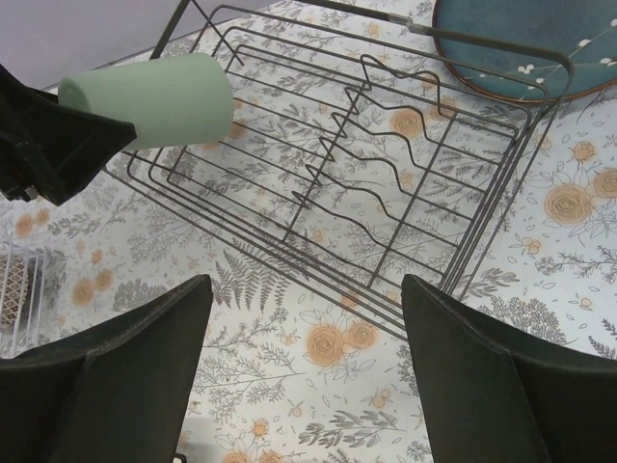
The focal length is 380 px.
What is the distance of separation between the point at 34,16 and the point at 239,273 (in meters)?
0.491

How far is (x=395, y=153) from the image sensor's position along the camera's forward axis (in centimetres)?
42.8

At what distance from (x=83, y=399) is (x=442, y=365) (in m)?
0.086

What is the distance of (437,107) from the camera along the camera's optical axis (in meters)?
0.423

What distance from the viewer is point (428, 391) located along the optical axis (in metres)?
0.116

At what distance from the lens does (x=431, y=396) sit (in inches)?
4.47

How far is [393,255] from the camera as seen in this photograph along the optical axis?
1.331ft

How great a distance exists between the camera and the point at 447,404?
3.94 inches

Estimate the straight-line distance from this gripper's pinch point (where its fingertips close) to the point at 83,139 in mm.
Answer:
215

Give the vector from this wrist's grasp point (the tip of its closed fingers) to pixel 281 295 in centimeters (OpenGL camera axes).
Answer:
(-3.1, -5.0, -28.9)

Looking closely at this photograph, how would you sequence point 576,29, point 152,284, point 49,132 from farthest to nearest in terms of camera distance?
point 152,284, point 576,29, point 49,132

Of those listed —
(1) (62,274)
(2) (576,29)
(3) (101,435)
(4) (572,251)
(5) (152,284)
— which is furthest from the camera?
(1) (62,274)

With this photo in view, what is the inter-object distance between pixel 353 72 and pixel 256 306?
1.009 feet

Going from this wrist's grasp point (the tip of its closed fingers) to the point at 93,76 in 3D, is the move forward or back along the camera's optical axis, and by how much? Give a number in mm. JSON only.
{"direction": "forward", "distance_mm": 141}

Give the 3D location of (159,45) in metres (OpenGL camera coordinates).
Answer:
(-0.169, 0.215, -0.425)

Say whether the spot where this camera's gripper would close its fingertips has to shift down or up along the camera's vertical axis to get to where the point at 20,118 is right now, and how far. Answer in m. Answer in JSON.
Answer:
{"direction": "up", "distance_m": 0.090}

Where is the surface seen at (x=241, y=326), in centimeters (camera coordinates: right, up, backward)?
(-8.0, -10.7, -44.7)

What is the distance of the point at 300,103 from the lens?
0.483 meters

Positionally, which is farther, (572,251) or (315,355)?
(315,355)

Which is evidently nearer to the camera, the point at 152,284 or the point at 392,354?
the point at 392,354

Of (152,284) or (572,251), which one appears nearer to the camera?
(572,251)

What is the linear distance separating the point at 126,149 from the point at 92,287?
0.303 m

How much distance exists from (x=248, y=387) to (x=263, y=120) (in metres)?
0.331

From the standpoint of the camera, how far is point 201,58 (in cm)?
35.2

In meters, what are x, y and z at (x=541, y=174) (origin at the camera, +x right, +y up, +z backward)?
(0.232, 0.061, -0.374)

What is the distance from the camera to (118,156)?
0.570 meters
